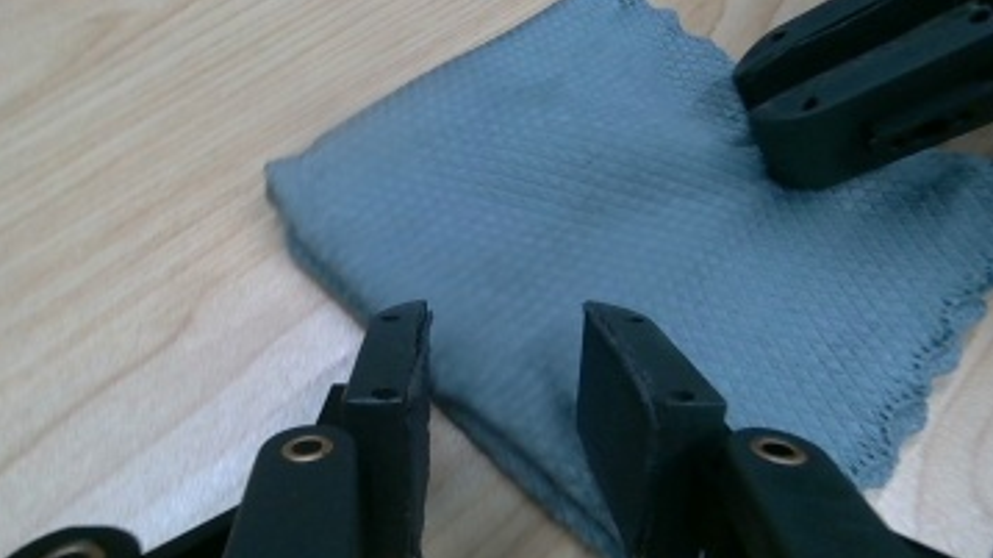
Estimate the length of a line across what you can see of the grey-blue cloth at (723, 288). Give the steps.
Actual size ≈ 12.0 cm
Endpoints: (467, 55), (898, 447)
Apparent size = sqrt((898 - 467)^2 + (447 - 55)^2) = 583 px
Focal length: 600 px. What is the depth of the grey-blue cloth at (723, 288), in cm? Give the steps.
Depth = focal length * actual size / apparent size = 600 * 12.0 / 583 = 12.3 cm
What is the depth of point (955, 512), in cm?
10.6
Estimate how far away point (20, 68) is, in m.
0.153
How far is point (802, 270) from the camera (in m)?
0.113
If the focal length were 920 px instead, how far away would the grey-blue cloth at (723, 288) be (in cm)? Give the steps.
Depth = focal length * actual size / apparent size = 920 * 12.0 / 583 = 18.9 cm
